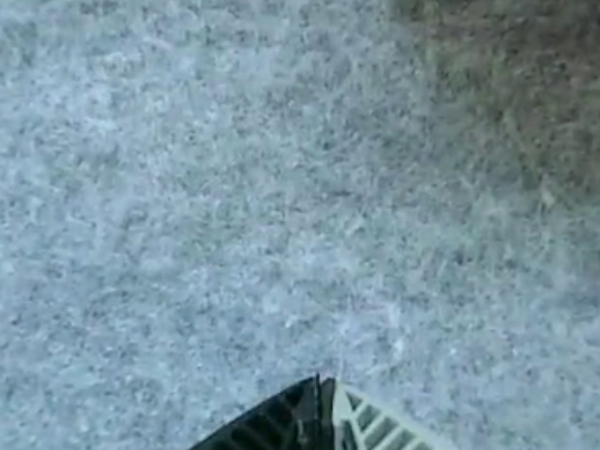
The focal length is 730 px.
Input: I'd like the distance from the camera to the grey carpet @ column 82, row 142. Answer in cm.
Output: 13.3
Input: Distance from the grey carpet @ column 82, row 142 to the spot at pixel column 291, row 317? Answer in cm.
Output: 4.7
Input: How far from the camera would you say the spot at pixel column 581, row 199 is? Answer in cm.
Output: 12.0
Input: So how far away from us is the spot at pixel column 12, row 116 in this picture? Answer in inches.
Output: 5.3
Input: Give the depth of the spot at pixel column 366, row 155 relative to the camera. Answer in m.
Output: 0.126
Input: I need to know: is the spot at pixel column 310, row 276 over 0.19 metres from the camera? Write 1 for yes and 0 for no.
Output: 0
